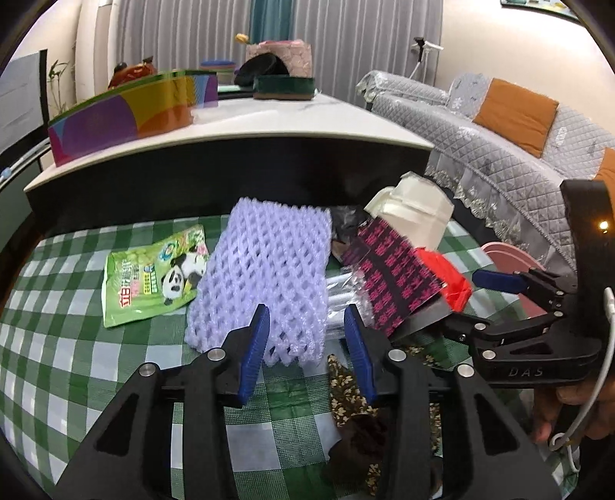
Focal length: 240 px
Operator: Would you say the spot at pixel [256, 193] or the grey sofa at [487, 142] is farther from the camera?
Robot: grey sofa at [487, 142]
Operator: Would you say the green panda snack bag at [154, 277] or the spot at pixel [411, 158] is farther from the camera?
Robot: spot at pixel [411, 158]
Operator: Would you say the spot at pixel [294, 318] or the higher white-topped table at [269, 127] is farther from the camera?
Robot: higher white-topped table at [269, 127]
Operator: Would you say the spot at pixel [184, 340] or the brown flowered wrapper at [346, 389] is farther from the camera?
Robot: spot at pixel [184, 340]
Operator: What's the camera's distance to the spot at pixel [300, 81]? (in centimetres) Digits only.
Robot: 42
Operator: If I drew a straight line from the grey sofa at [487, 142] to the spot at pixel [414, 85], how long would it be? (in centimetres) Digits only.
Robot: 110
